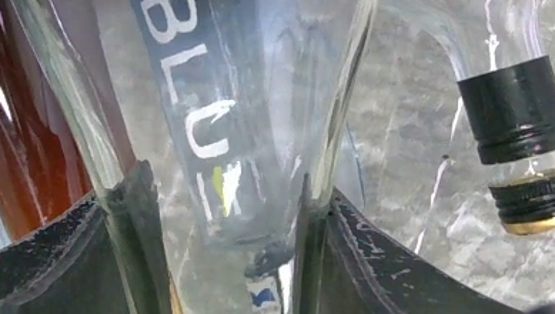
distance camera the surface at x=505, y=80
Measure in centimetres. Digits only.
19.2
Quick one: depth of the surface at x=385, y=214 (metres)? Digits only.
0.347
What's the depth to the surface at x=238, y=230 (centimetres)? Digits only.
10.5
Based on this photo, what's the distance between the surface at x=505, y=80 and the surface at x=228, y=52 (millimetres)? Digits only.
125
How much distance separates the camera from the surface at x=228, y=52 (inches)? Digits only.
3.8
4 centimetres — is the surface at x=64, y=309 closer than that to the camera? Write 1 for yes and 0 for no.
0
